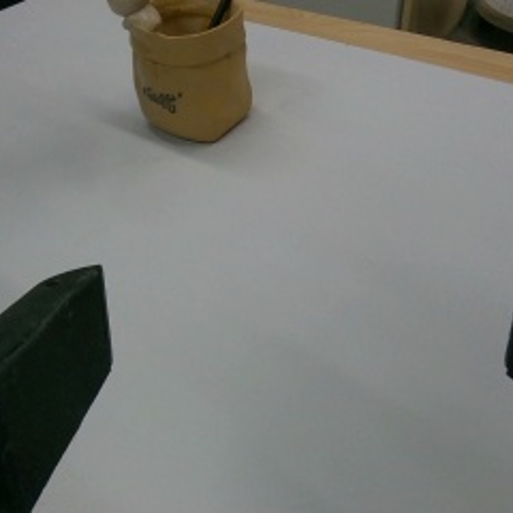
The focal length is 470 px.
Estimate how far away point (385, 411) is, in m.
0.194
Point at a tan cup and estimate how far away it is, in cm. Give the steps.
Pixel: (193, 88)
Edge pixels: (133, 74), (244, 66)
Size in pixels = sqrt((244 - 133)^2 + (74 - 66)^2) = 111 px
True size ≈ 7.6 cm
Distance from the camera = focal length * true size / size in pixels = 470 * 7.6 / 111 = 32.2 cm
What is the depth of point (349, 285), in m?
0.239
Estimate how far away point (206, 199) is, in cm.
29.2
